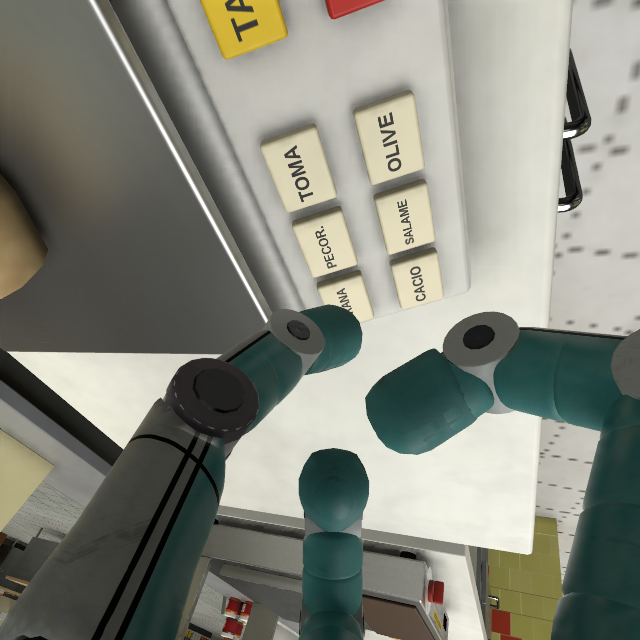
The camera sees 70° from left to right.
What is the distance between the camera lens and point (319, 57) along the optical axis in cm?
20.7

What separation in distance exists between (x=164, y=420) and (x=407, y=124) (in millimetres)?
201

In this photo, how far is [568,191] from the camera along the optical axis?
1.447ft

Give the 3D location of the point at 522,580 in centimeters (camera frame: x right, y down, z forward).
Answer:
(109.0, 140.3, 246.3)

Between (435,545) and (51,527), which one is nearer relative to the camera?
(435,545)

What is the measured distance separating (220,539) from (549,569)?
2.232 metres

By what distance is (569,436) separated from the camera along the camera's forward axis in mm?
1994

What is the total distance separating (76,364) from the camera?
63.6cm

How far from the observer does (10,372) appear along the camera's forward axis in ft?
2.862

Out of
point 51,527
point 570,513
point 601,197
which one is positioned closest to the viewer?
point 601,197

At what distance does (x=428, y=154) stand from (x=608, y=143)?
42.95 inches

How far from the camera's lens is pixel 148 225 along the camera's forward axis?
249mm

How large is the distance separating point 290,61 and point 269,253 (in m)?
0.108

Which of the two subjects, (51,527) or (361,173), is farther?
(51,527)

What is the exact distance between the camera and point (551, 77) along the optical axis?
239 mm

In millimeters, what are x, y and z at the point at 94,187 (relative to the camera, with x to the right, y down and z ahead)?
(-117, -69, 238)

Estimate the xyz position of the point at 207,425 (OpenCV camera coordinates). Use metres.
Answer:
(-0.017, 0.016, 0.069)

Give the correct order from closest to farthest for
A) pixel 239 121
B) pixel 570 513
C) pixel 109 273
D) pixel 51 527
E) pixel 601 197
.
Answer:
pixel 239 121 → pixel 109 273 → pixel 601 197 → pixel 570 513 → pixel 51 527

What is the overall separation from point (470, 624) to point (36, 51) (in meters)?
1.483

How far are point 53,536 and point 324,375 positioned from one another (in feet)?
31.996

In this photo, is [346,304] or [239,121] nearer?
[239,121]

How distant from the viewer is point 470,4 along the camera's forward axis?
224 mm

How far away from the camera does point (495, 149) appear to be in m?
0.274
